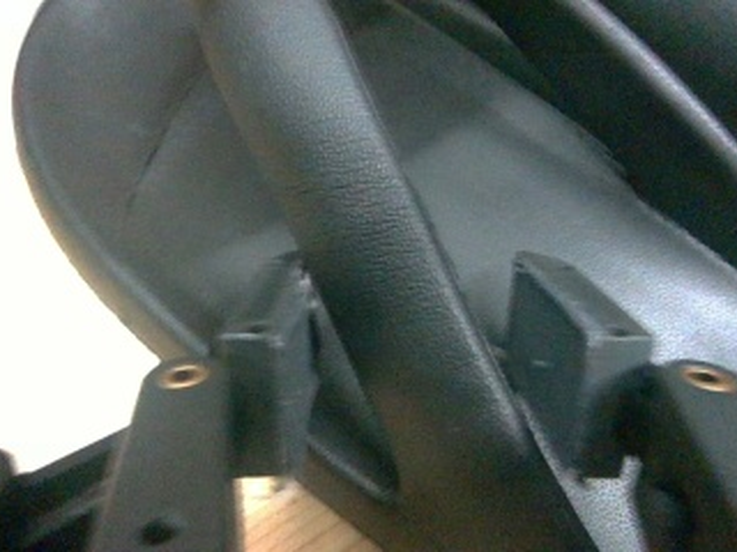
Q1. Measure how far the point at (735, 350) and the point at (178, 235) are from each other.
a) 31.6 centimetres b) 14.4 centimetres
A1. b

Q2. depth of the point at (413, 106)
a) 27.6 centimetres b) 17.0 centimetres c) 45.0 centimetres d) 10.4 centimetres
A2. b

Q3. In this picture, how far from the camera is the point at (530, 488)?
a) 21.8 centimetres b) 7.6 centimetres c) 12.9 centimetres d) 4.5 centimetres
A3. b

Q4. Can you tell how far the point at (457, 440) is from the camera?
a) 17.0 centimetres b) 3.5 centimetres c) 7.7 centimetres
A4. c

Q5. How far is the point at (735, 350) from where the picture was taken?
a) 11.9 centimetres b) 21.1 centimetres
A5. a

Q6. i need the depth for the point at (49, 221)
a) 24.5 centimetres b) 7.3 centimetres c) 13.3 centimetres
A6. c

